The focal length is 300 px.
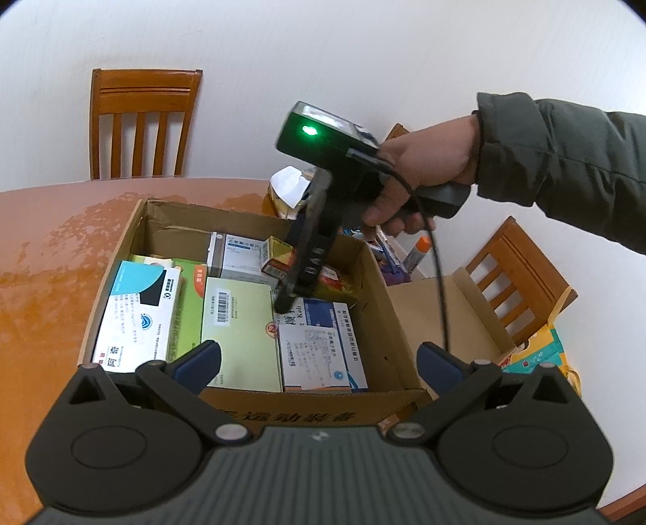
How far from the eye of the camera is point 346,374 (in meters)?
0.260

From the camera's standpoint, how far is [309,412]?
0.226m

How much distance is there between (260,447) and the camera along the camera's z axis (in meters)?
0.053

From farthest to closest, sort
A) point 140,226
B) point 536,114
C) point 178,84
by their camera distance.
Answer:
point 178,84 > point 140,226 > point 536,114

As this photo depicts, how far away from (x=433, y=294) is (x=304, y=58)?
3.082 ft

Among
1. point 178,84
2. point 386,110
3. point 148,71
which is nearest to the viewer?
point 148,71

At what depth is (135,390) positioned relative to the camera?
0.076m

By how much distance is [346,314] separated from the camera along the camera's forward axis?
339mm

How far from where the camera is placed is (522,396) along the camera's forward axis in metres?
0.064

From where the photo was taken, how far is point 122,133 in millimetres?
750

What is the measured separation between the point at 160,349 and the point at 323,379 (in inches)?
5.32

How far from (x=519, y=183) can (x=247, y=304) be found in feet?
0.861

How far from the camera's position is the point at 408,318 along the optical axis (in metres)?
0.456

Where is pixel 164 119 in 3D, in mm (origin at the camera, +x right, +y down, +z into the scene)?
(-513, -504, 803)

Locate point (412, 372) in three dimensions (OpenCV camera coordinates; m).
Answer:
(0.084, 0.090, 0.256)

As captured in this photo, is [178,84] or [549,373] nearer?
[549,373]

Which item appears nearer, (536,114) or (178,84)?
(536,114)

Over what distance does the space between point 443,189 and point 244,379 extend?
0.734ft

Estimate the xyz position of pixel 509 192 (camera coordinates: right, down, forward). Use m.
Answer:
(0.158, -0.068, 0.210)

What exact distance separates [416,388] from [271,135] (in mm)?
1099

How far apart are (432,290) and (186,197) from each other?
471mm

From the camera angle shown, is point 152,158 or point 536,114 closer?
point 536,114

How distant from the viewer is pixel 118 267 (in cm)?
22.3
